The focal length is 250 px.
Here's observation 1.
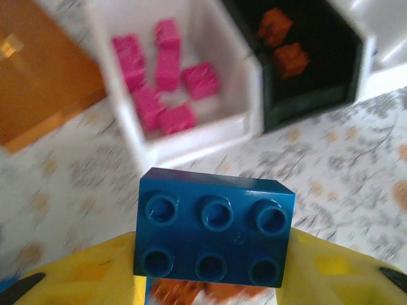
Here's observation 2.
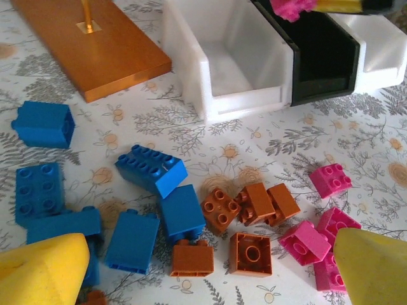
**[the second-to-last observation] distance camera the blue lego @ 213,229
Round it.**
7 cm

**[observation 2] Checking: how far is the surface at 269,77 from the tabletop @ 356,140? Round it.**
16 cm

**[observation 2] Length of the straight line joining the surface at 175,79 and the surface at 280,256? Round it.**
25 cm

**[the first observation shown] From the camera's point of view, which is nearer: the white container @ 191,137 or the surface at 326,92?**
the white container @ 191,137

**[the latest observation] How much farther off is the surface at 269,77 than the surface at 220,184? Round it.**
6 cm

